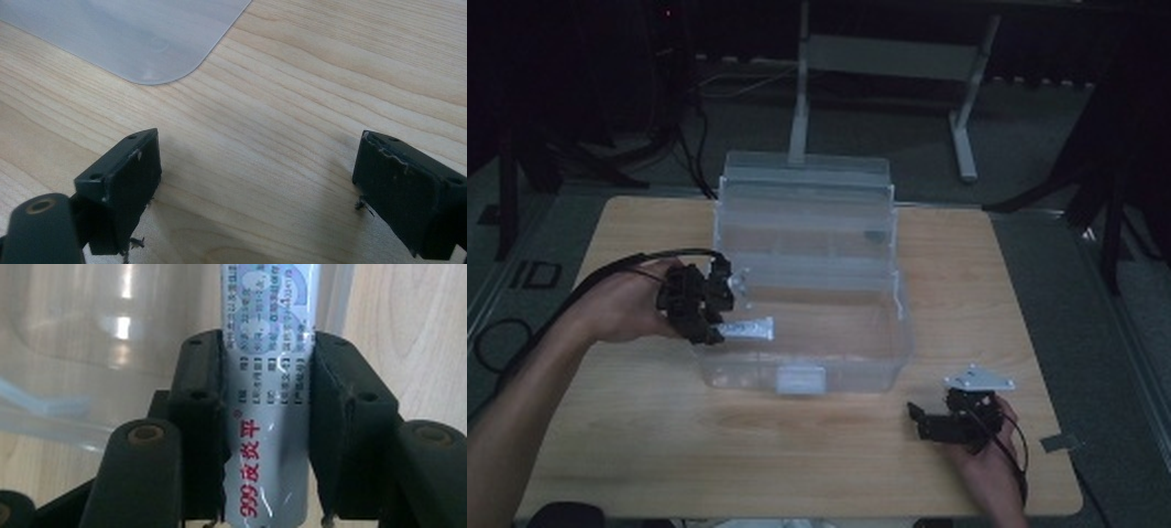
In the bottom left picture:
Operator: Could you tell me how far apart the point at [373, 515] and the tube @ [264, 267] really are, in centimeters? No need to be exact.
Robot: They're about 5 cm apart.
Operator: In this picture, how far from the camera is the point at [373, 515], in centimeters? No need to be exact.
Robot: The camera is 8 cm from the point at [373, 515].
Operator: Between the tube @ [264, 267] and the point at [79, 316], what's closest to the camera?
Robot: The tube @ [264, 267] is closer.
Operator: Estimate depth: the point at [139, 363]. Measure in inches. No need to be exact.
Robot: 10 in.
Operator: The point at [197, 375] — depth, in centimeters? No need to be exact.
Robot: About 8 cm.
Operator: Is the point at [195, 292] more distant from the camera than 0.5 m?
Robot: no
